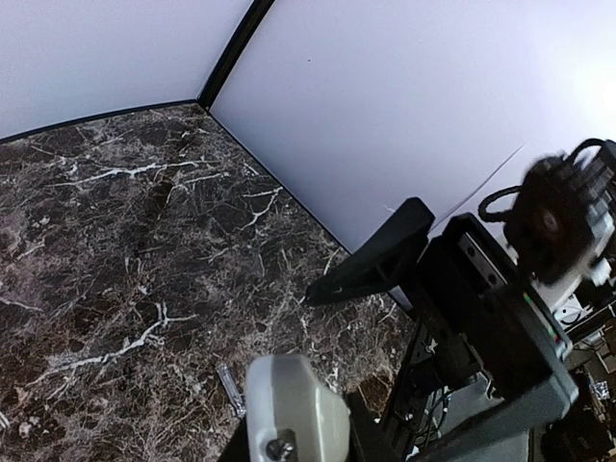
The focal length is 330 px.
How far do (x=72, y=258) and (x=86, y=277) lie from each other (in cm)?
3.1

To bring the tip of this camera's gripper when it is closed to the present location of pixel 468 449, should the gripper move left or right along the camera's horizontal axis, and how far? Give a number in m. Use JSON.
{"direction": "right", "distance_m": 0.067}

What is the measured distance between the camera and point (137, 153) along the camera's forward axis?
1.672 feet

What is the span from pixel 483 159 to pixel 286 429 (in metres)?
0.629

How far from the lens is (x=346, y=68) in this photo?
0.609 metres

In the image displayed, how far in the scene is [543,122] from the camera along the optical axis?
0.466 meters

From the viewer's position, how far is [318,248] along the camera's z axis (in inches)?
24.89

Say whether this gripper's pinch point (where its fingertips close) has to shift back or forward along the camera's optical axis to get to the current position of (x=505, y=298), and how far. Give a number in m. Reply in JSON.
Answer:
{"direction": "forward", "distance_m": 0.045}

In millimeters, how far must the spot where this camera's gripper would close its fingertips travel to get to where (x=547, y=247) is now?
110

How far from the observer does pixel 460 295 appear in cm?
17.4

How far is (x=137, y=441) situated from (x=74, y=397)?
0.078 meters

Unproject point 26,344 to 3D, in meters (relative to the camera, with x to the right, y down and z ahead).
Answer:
(-0.286, 0.117, 0.249)

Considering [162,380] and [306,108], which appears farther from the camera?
[306,108]

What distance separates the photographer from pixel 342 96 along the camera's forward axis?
0.636 metres

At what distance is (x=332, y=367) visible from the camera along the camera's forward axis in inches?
18.59

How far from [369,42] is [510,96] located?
289 millimetres

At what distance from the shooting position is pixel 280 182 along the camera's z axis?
779 millimetres

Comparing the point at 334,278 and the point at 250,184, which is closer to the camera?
the point at 334,278

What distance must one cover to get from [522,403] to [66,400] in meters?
0.370

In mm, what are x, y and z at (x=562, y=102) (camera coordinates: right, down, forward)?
(473, -234, 432)

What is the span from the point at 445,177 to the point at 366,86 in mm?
238

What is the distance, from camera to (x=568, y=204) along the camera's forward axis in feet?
0.288

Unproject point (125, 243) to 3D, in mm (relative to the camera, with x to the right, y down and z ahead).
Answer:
(-233, 16, 400)

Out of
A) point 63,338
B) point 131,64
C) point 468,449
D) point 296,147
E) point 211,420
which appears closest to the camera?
point 211,420

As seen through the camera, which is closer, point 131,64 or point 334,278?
point 334,278

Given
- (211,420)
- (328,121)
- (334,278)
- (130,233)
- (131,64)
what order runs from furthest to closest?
(328,121) > (131,64) > (130,233) > (334,278) > (211,420)

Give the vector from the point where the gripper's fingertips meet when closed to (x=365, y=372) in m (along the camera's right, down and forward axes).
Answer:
(0.104, 0.174, 0.408)
